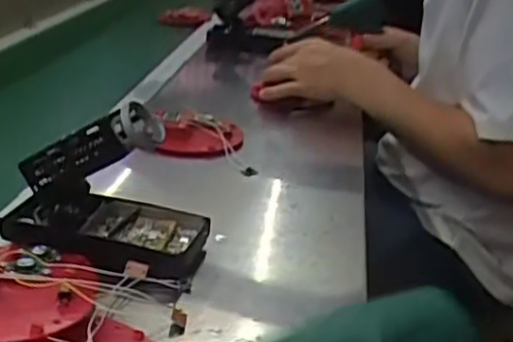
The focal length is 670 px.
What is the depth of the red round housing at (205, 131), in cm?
81.0
